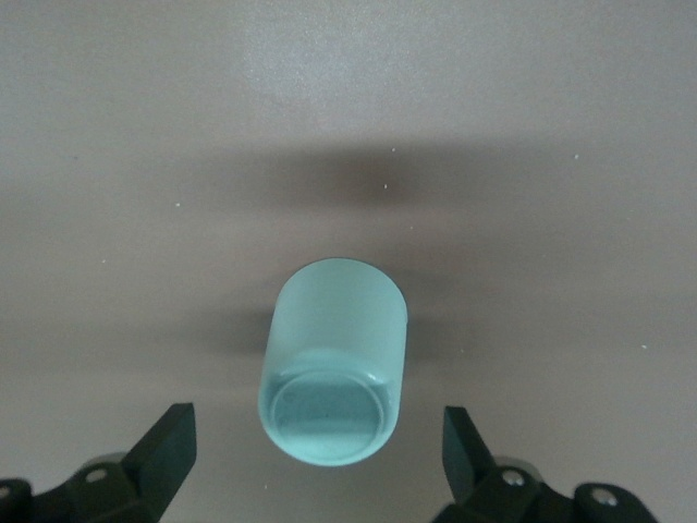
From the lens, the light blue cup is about 16 centimetres away.
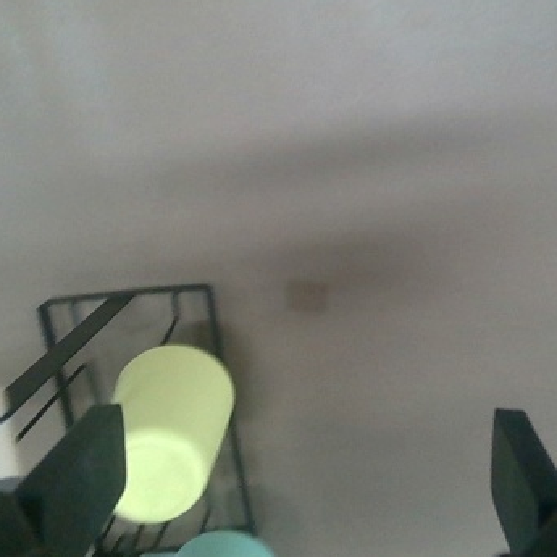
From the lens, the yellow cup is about 36 centimetres away.
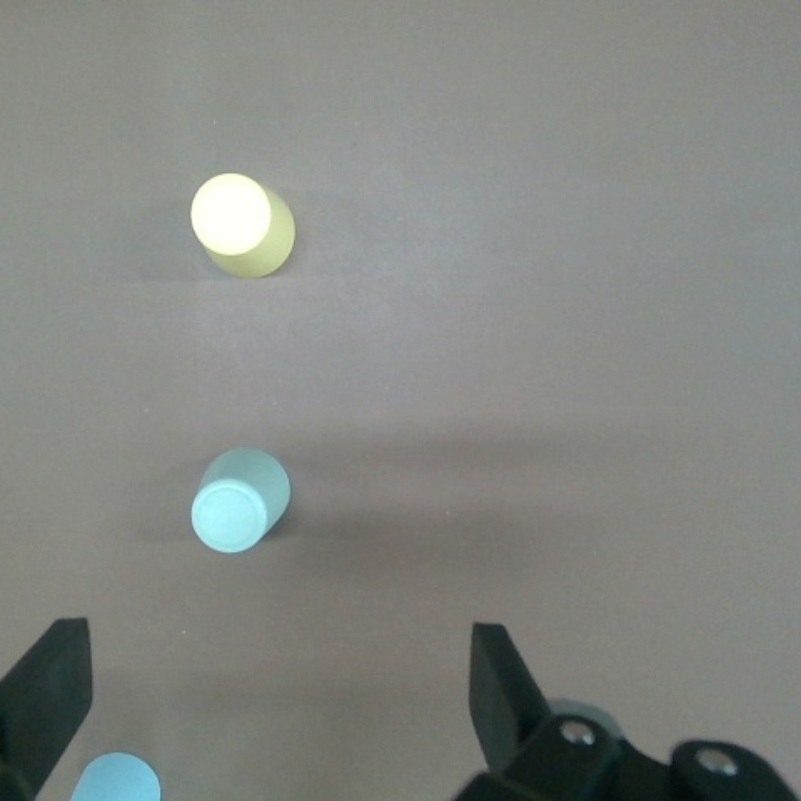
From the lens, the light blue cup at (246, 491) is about 47 centimetres away.
